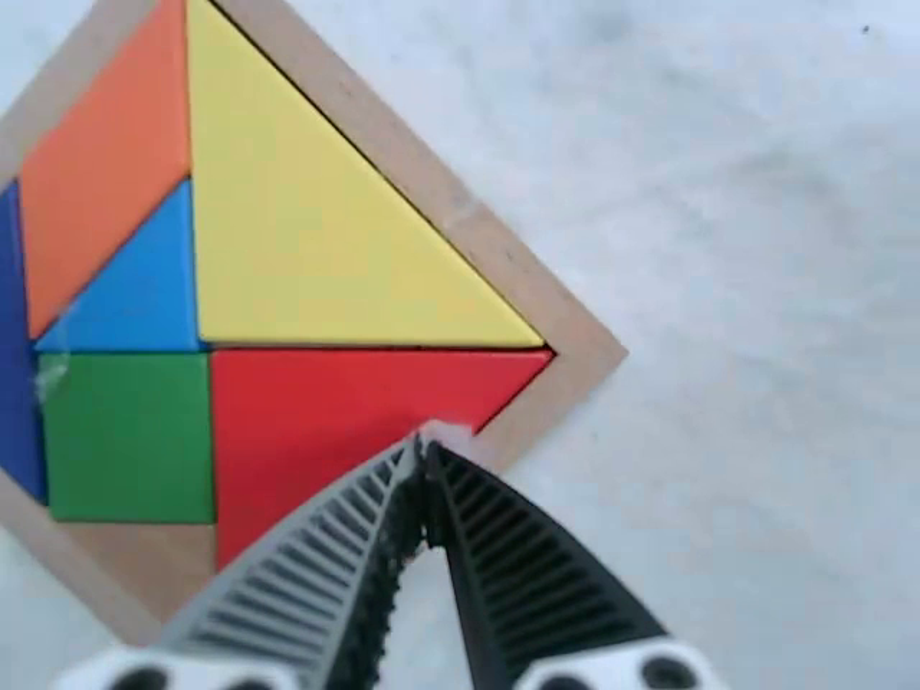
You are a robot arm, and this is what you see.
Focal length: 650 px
the green square measured width ... 0.04 metres
distance from camera to the large yellow triangle at pixel (314, 255) ... 0.14 metres
